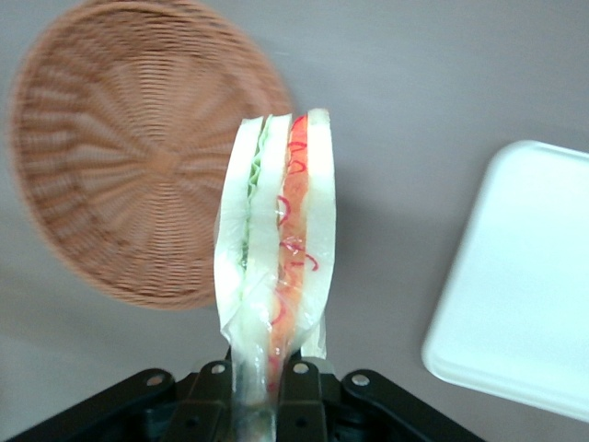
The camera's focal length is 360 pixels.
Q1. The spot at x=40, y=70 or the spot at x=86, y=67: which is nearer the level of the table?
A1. The spot at x=86, y=67

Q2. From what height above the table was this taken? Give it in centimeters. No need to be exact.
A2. 37 cm

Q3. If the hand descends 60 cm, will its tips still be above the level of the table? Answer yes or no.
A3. No

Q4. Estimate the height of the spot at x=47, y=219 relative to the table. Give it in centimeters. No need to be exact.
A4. 5 cm

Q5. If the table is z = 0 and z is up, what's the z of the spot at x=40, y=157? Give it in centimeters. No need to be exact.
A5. 4 cm

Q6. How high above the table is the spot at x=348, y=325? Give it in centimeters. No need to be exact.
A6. 0 cm

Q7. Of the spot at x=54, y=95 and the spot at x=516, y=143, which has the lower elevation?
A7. The spot at x=516, y=143

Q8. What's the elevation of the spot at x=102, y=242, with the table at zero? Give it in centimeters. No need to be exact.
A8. 2 cm

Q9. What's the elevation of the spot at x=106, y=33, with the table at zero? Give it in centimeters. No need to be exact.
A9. 4 cm

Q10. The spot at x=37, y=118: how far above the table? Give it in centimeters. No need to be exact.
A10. 4 cm

